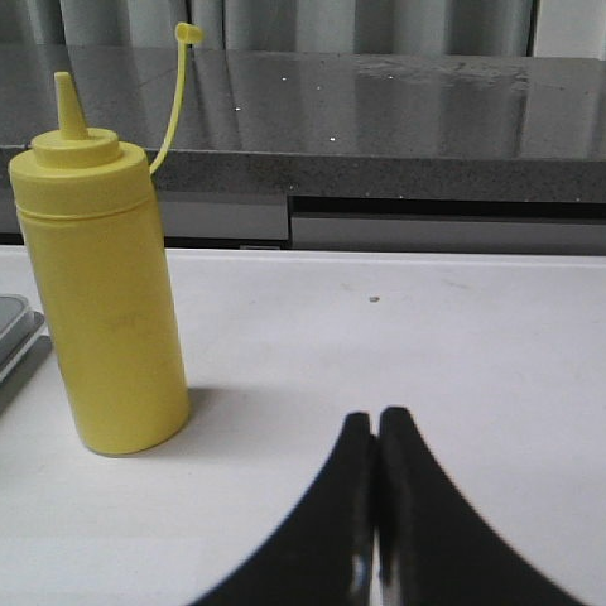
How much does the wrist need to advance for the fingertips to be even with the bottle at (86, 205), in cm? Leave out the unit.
18.0
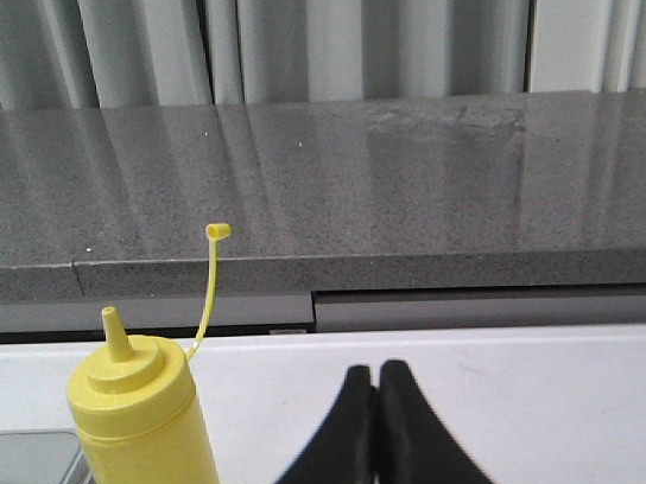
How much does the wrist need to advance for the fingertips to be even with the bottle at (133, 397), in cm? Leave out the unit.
15.1
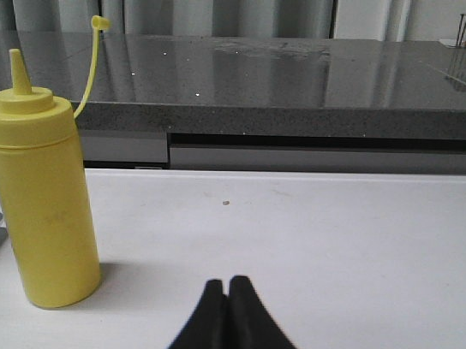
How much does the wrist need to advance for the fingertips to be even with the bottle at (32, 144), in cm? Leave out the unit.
18.0
